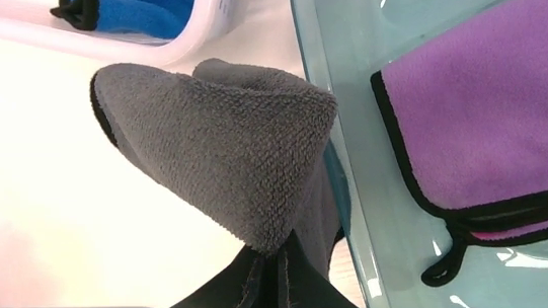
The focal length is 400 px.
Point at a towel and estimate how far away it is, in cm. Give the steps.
Position in the image: (228, 143)
Endpoints: (195, 206), (264, 67)
Span in the image = √((264 − 195)² + (206 − 67)²) = 155 px
True span ≈ 5.2 cm
Distance = focal length × true span ÷ span in the image = 400 × 5.2 ÷ 155 = 13.4 cm
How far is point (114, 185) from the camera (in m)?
0.379
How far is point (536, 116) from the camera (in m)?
0.242
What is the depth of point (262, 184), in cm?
12.2
